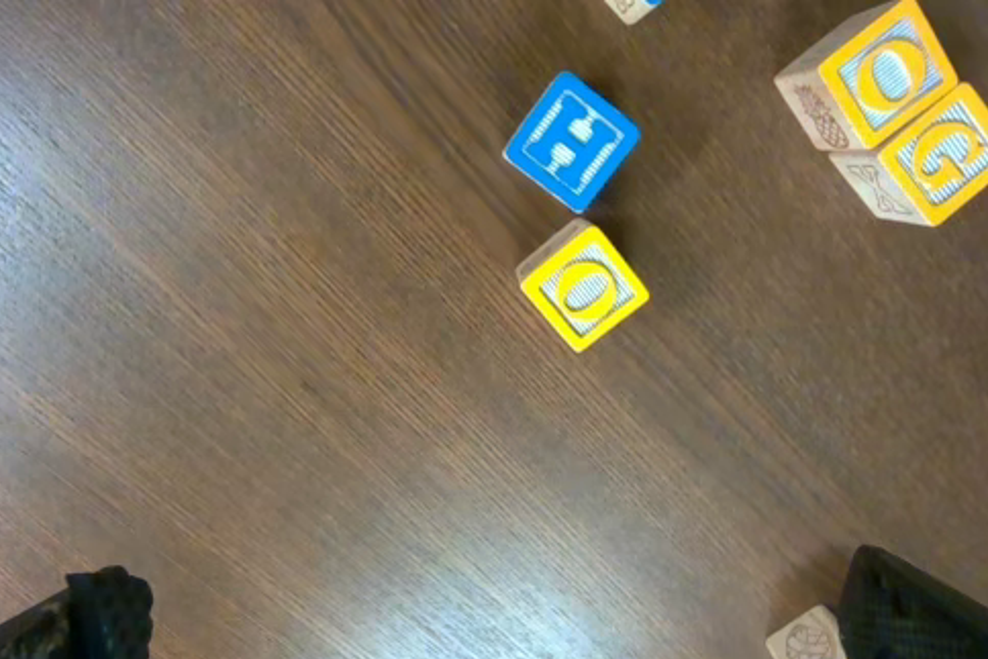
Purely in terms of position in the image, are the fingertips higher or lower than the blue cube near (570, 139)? lower
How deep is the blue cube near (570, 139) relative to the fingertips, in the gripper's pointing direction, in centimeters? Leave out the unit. 13.5
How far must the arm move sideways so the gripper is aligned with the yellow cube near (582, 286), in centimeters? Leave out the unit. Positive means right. +3.4
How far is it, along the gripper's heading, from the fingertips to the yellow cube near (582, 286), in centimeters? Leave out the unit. 12.9
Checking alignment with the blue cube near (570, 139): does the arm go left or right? right
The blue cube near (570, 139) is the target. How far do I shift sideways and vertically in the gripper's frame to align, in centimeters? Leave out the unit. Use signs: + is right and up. (+2.8, +4.7)
